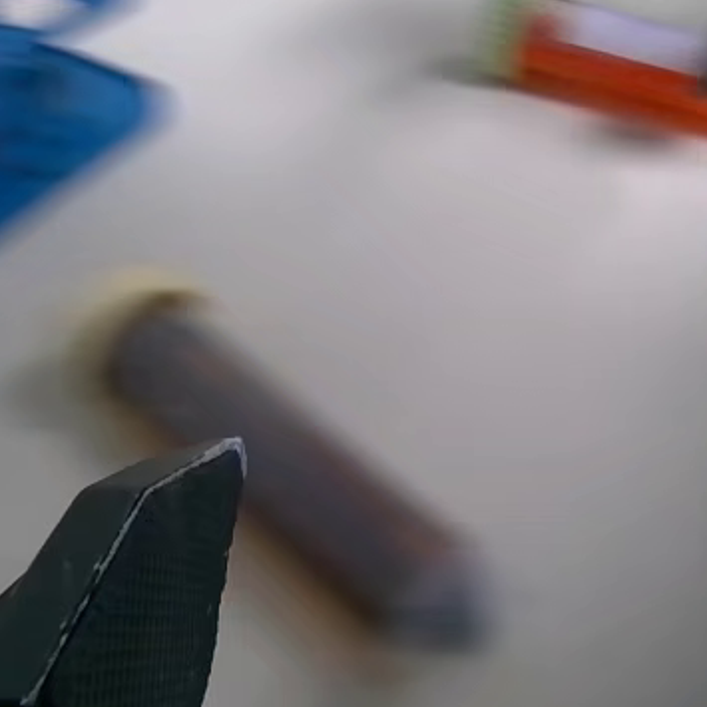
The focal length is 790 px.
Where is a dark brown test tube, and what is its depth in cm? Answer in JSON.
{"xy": [395, 564], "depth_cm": 14.5}
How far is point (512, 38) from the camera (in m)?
0.276
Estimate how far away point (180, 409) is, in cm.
17.1
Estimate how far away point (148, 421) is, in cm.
17.7
